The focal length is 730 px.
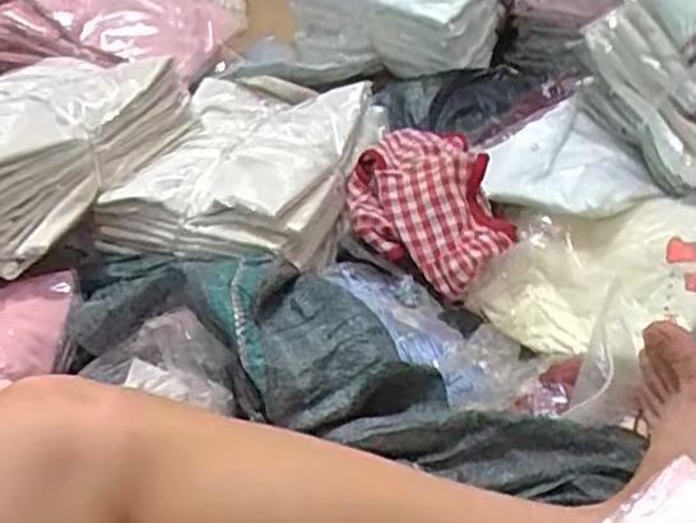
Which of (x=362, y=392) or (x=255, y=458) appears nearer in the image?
(x=255, y=458)

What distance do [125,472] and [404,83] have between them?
0.695 metres

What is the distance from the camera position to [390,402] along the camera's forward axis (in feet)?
1.784

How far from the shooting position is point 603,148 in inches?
32.21

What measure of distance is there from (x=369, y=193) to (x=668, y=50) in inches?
12.73

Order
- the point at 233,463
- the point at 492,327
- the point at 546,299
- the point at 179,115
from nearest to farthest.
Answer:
the point at 233,463 < the point at 492,327 < the point at 546,299 < the point at 179,115

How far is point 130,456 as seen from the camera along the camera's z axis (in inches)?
16.83

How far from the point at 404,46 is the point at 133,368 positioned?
0.650 m

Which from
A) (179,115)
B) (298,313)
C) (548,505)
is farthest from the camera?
(179,115)

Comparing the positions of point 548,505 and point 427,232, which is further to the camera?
point 427,232

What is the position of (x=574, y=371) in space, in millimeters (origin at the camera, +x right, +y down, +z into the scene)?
(193, 94, 627)

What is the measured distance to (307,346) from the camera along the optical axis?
549mm

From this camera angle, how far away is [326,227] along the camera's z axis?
0.749 m

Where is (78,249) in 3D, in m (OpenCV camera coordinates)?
(-0.299, -0.013, 0.815)

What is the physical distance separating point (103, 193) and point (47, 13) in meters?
0.336

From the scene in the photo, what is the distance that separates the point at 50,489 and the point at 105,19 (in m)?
0.784

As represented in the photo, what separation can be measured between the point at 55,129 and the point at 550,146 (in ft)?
1.693

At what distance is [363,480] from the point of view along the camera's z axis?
466mm

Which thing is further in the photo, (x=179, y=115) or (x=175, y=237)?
(x=179, y=115)

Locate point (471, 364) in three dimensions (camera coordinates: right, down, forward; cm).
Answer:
(10.8, 9.0, 64.6)

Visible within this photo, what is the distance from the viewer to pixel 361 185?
0.783 meters

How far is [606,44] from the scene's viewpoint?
30.04 inches

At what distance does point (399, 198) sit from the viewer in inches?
28.66
